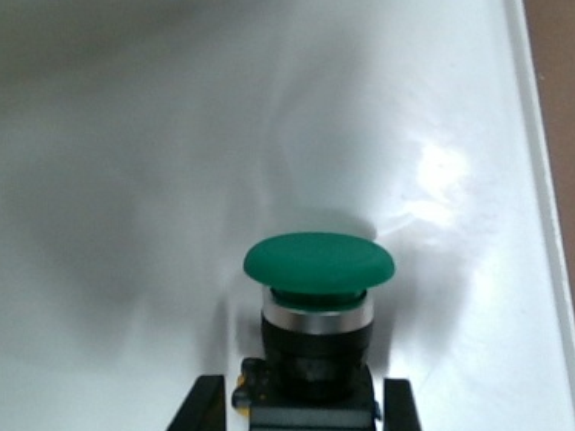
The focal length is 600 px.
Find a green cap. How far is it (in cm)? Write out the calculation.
Position in the image: (292, 263)
Edge pixels: (244, 263), (393, 263)
Size in pixels = 393 - 244 = 149 px
Physical size: about 3.8 cm
Distance = focal length * physical size / size in pixels = 600 * 3.8 / 149 = 15.3 cm
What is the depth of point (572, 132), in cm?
25.0
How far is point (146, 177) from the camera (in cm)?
18.0
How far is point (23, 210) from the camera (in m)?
0.179
